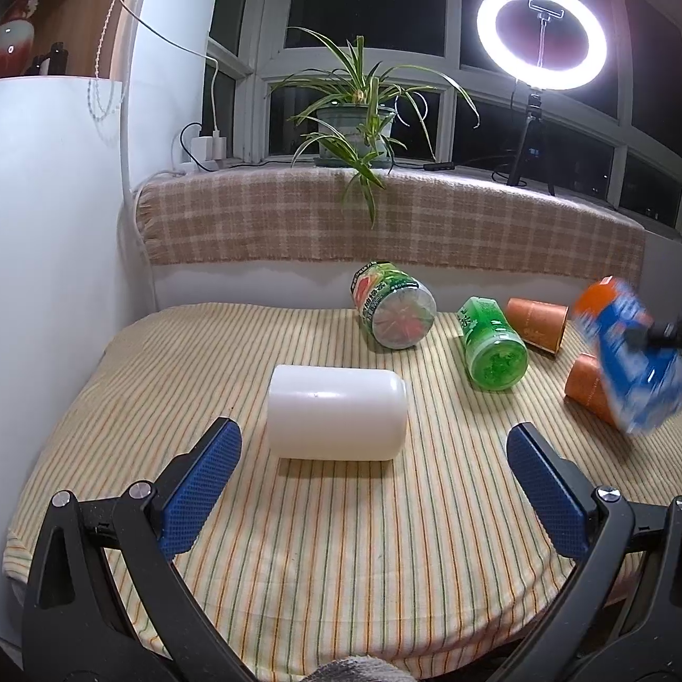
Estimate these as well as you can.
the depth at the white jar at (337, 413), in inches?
~8.3 in
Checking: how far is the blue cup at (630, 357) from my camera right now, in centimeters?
~17.1 cm
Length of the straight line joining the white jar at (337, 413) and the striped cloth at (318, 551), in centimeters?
~9.8 cm
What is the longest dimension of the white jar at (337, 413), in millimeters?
~96 mm
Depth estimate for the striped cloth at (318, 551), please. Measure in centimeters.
~17.5 cm
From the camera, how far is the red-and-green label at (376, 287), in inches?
~14.1 in
